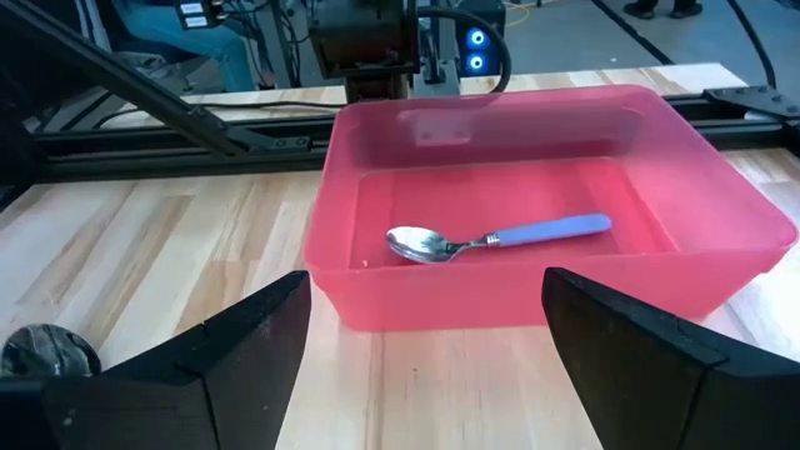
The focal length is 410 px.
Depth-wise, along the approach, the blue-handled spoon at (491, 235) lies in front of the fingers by 6.9 inches.
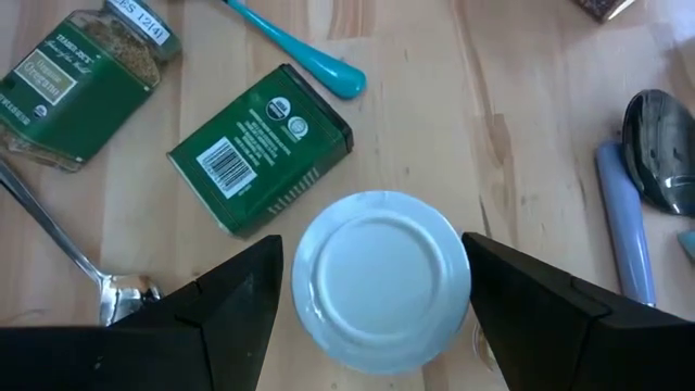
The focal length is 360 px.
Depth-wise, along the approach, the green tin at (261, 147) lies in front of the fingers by 3.2 inches.
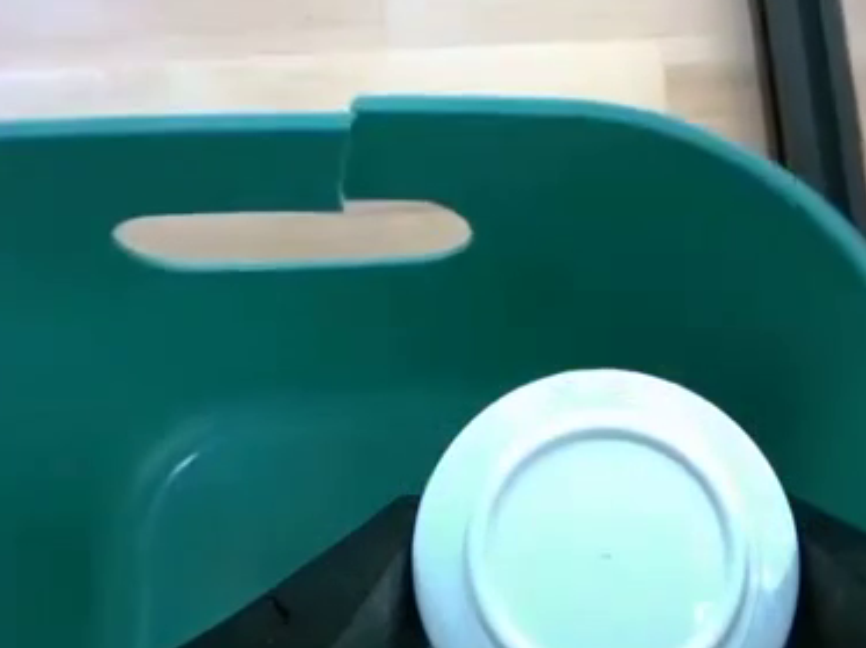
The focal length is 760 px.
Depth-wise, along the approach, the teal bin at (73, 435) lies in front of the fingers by 2.7 inches.
